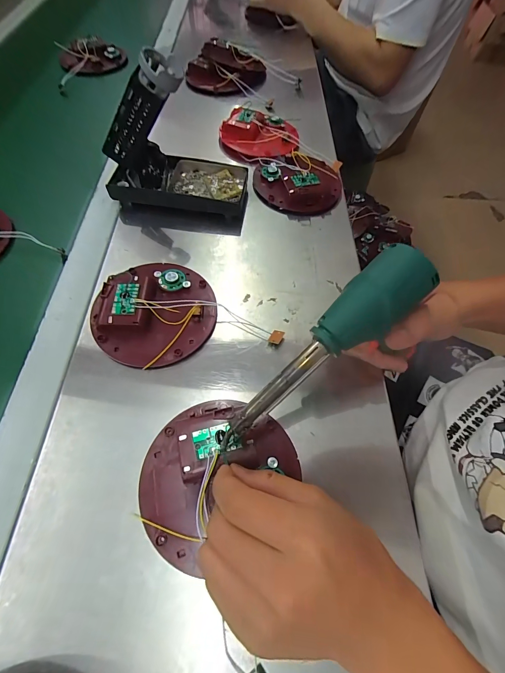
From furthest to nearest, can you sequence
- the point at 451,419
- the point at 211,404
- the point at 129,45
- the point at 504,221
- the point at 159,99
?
1. the point at 504,221
2. the point at 129,45
3. the point at 451,419
4. the point at 159,99
5. the point at 211,404

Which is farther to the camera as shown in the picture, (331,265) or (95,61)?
(95,61)

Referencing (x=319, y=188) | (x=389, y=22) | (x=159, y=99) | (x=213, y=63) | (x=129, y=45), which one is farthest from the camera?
(x=129, y=45)

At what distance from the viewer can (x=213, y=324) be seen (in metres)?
0.300

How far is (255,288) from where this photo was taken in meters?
0.330

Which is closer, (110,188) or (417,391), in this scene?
(110,188)

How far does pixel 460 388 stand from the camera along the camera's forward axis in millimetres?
364

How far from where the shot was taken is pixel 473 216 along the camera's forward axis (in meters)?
1.702

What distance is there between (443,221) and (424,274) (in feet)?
6.249

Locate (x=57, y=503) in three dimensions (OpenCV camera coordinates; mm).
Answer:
(-146, 125, 224)

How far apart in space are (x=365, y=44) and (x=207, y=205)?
0.640 m

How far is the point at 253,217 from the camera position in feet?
1.263

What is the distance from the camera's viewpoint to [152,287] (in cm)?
30.2

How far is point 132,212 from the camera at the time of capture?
1.276ft

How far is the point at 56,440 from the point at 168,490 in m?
0.104

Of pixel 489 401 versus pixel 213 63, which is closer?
pixel 489 401

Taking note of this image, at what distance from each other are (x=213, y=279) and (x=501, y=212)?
6.854 feet

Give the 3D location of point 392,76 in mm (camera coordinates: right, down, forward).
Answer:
(329, -612, 705)

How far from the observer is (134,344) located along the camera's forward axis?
0.934 ft

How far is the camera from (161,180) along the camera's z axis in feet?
1.247

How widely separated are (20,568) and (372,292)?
303 mm

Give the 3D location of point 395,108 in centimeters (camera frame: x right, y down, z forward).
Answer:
(37.8, -60.4, 79.4)

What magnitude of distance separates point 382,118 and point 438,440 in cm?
86.2
